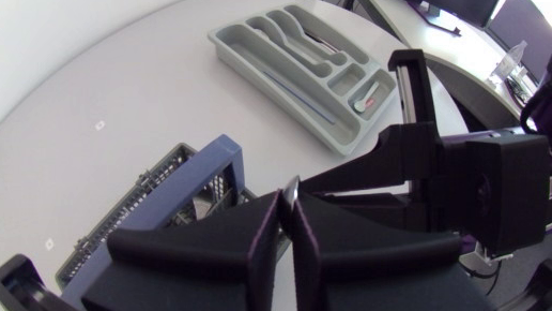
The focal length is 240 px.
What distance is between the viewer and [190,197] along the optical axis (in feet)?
0.431

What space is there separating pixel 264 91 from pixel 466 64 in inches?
38.05

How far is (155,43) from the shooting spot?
47.4 cm

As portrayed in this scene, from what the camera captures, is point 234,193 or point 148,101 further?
point 148,101

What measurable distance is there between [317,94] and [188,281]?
1.444 ft

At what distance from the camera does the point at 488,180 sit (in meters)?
0.070

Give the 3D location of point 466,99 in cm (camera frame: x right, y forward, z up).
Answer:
(166.5, 159.4, 45.2)

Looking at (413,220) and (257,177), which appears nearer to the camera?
(413,220)

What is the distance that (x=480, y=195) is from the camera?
0.076m

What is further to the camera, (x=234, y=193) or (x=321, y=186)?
(x=234, y=193)

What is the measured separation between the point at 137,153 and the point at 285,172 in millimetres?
242

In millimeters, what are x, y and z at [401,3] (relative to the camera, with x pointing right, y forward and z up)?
(635, 928, 753)

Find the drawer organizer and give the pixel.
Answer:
(271, 79)

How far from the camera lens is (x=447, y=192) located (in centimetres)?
9.8

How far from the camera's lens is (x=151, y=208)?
0.118m

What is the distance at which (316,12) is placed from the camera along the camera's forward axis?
658mm

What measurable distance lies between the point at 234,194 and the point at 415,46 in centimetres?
83.4

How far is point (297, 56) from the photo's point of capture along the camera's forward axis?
0.500m
